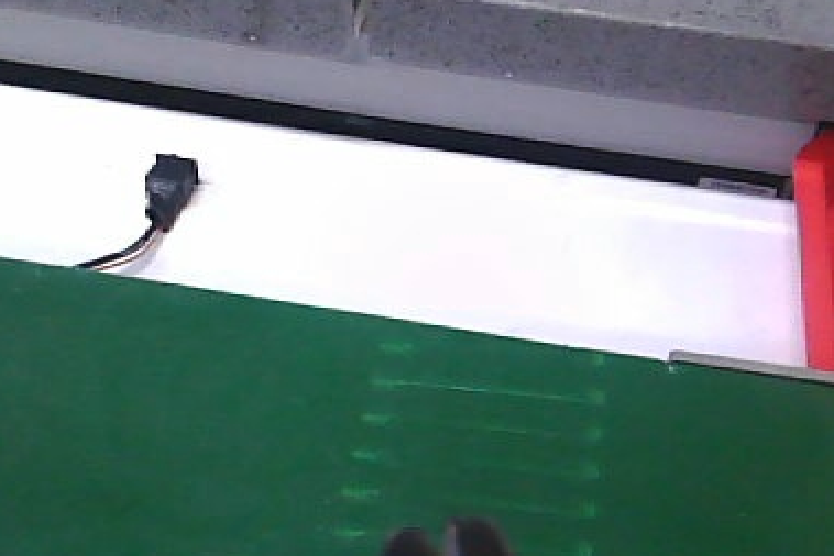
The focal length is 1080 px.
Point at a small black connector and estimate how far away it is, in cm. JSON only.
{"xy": [170, 181], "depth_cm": 52.0}
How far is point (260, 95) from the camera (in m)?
0.567
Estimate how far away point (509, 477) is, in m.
0.349
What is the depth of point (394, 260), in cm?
50.7
